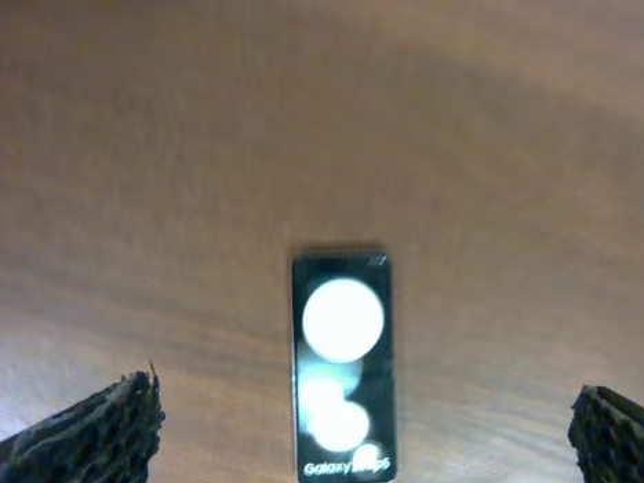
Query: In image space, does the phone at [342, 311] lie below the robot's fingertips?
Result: No
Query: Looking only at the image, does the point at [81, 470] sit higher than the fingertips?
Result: No
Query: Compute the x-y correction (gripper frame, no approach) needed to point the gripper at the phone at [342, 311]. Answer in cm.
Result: Left 2.4 cm and down 10.8 cm
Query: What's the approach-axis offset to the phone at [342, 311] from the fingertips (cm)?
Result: 19.7 cm
